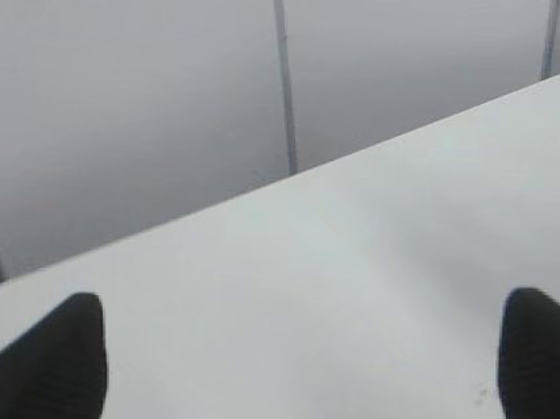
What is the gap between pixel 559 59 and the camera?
0.853 metres

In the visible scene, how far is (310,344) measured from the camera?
0.499 meters

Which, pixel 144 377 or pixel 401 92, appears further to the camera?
pixel 401 92

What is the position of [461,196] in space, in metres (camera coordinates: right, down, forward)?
(0.177, -0.012, 0.630)

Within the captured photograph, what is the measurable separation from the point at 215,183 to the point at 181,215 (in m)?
0.053

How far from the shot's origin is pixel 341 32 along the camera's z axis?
2.331ft

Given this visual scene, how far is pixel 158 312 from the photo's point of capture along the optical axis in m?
0.534

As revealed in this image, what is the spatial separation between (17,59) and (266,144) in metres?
0.286

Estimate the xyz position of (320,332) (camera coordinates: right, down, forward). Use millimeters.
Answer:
(31, 94, 507)

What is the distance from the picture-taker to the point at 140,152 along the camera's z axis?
0.685 metres

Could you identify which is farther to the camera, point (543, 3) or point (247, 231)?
point (543, 3)

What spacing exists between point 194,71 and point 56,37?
0.142 metres

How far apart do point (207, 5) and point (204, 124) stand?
0.133 meters

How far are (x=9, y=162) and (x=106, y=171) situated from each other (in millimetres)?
92

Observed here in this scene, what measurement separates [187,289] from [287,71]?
0.283 meters

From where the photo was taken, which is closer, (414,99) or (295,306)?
(295,306)

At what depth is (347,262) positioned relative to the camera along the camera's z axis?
566mm

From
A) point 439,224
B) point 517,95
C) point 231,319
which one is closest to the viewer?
point 231,319

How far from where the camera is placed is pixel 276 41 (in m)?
0.683

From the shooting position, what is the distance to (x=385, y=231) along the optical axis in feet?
1.956

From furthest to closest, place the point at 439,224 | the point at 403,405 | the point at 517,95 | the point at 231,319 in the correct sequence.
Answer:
1. the point at 517,95
2. the point at 439,224
3. the point at 231,319
4. the point at 403,405

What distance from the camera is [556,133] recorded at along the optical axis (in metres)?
0.706

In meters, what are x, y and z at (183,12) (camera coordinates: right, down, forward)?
(-0.095, -0.193, 0.624)
